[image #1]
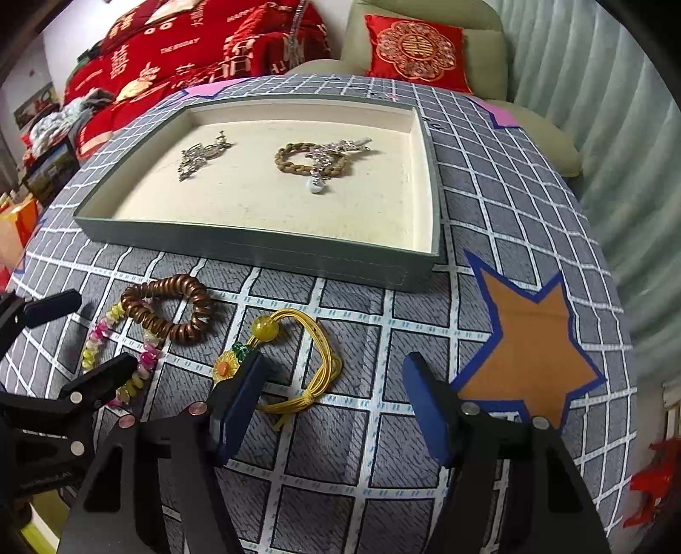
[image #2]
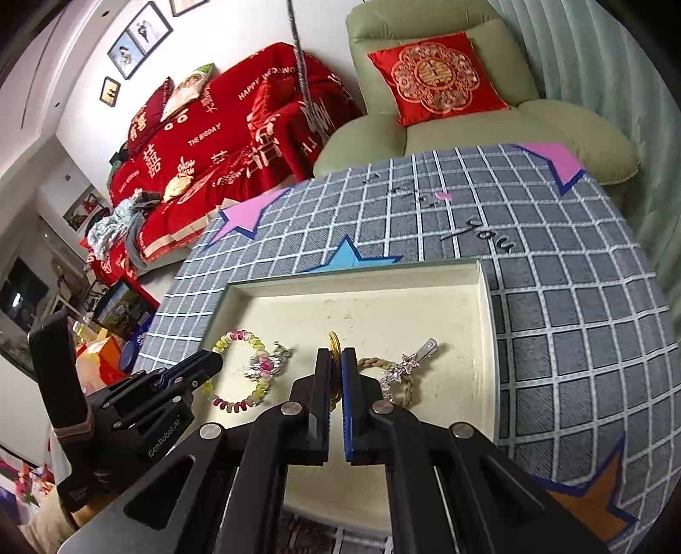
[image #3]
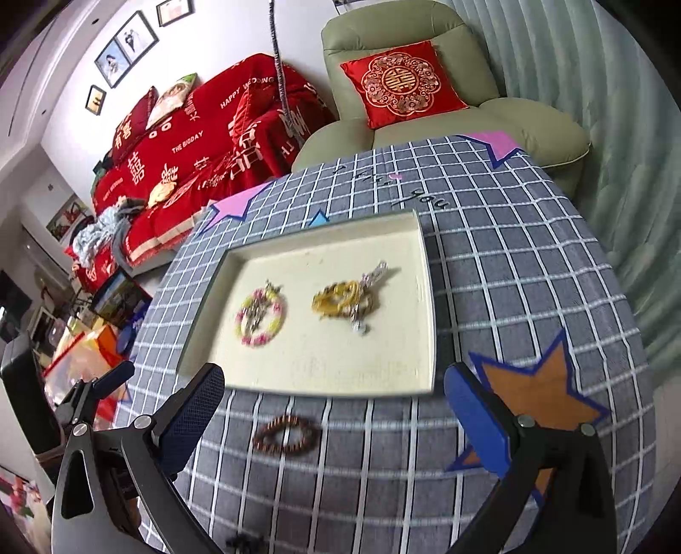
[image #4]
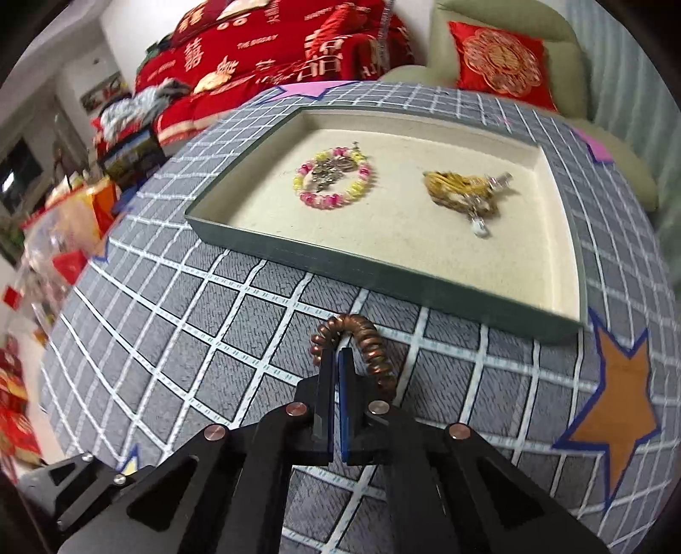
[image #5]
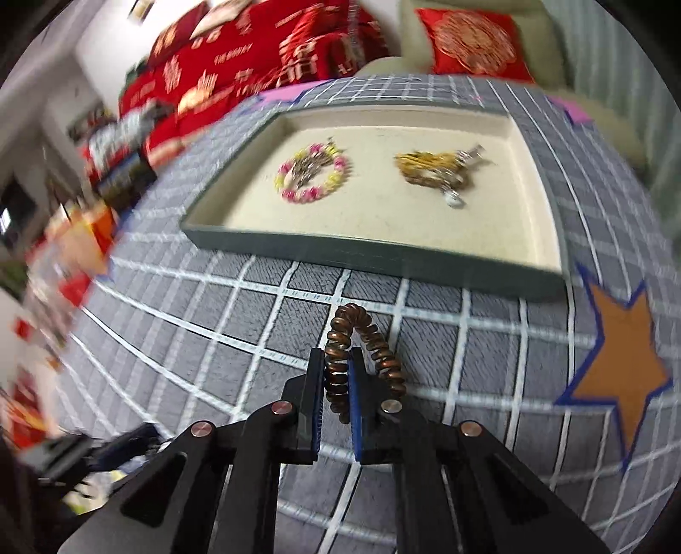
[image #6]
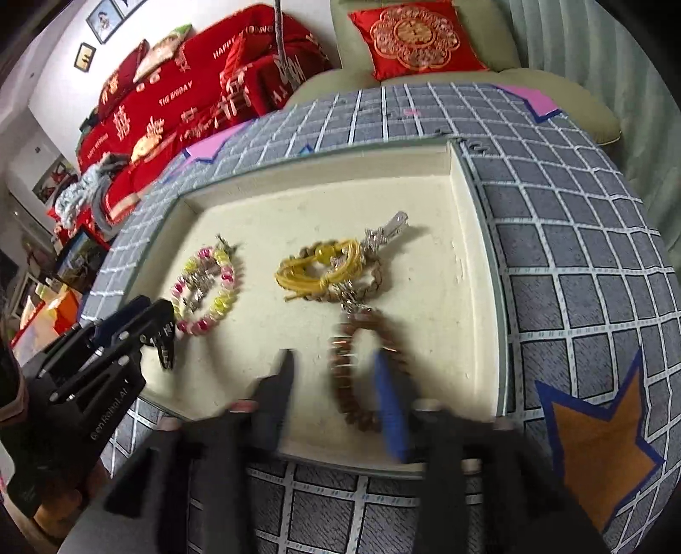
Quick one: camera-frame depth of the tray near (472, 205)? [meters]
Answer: Looks like 0.131 metres.
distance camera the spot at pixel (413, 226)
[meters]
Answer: Depth: 0.171 metres.
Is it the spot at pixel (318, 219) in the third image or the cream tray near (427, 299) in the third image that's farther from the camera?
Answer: The spot at pixel (318, 219) in the third image is further.
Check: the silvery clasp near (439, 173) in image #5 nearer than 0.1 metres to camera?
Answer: no
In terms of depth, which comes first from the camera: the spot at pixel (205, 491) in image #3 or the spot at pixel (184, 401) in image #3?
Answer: It looks like the spot at pixel (184, 401) in image #3 is nearer.
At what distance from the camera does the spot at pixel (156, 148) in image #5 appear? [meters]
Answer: It's 1.168 metres away.
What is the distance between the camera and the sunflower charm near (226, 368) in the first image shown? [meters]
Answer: Estimated at 0.113 metres.
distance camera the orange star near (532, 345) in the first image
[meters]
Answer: Estimated at 0.128 metres.
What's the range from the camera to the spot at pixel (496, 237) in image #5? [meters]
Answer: Approximately 0.156 metres.
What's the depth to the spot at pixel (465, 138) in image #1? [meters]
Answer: Approximately 0.257 metres.
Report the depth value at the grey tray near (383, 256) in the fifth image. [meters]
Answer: I'd say 0.144 metres.
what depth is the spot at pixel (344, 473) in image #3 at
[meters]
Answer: I'd say 0.183 metres.
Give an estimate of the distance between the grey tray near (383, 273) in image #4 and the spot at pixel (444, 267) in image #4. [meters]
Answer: The distance is about 0.052 metres.
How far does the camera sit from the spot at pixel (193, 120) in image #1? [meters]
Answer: Roughly 0.254 metres from the viewpoint.
